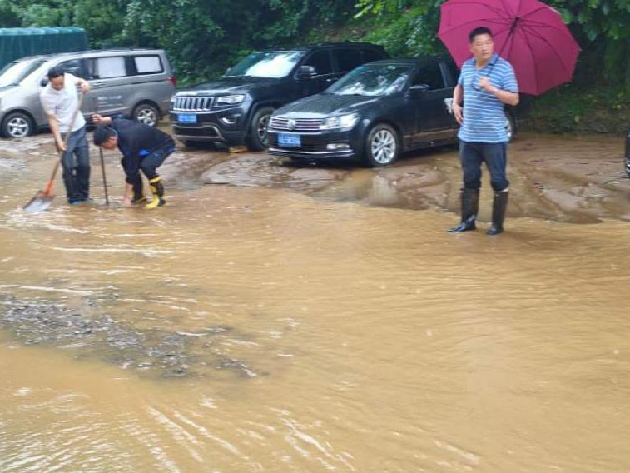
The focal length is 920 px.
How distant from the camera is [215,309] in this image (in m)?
6.07

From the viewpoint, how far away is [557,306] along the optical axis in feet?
19.3

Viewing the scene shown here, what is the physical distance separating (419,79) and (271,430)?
8825 mm

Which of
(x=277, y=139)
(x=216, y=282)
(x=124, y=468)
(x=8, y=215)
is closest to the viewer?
(x=124, y=468)

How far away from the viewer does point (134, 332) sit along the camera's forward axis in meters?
5.61

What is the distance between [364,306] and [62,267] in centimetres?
269

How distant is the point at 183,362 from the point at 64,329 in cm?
106

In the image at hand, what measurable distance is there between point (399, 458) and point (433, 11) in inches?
400

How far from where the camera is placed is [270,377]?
4800 mm

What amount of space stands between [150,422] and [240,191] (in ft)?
22.7

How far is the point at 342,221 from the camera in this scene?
8.95 m

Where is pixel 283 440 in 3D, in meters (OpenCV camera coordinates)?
(-0.14, 0.89, 4.07)

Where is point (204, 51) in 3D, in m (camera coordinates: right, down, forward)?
(-2.64, -4.42, 21.69)

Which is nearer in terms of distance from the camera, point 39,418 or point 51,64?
point 39,418

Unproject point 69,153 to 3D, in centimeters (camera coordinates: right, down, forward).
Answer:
(-277, -94, 1039)

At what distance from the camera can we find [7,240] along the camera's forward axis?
854 centimetres

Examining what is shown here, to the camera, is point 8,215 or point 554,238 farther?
point 8,215

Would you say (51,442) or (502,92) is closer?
(51,442)

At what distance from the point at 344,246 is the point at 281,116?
468 cm

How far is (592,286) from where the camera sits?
20.7ft

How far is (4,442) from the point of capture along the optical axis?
4.14 m

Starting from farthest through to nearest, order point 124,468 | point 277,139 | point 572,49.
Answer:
1. point 277,139
2. point 572,49
3. point 124,468

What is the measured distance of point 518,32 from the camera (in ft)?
26.5
